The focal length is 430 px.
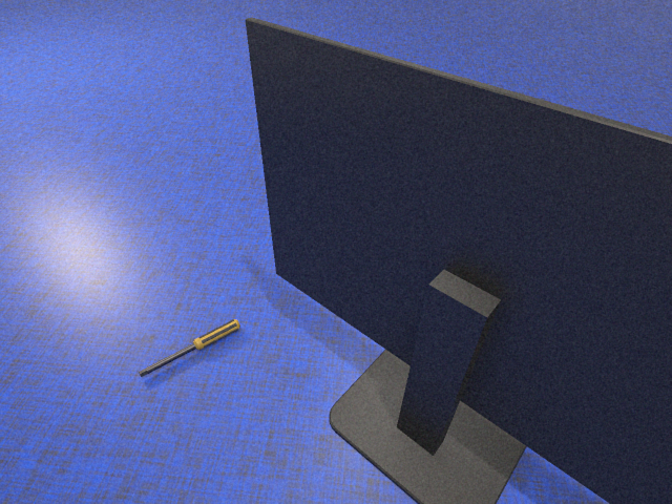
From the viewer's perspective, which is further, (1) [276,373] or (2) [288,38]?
(1) [276,373]

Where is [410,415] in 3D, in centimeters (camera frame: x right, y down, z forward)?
(8.9, 19.6, 51.4)

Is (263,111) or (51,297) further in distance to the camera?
(51,297)

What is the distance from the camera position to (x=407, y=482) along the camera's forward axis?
506 millimetres

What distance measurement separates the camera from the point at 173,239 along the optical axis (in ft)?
2.745

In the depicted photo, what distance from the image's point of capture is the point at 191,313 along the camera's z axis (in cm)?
70.3

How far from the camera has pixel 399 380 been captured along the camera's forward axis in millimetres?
605

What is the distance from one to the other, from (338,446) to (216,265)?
0.396 meters

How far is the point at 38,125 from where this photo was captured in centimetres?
118.4

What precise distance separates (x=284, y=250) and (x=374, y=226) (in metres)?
0.182

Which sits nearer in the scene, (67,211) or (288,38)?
(288,38)

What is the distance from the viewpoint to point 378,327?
1.673 feet

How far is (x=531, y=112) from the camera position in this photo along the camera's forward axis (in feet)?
0.876

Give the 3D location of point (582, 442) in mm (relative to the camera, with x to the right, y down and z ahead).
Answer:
(220, 171, 384)

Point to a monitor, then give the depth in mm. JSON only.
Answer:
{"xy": [504, 254], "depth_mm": 336}

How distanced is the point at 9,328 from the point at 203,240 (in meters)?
0.333

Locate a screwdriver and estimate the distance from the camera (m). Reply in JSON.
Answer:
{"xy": [196, 344], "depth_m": 0.639}

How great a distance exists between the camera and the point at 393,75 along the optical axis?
0.319 meters

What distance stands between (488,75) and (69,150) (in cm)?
131.9
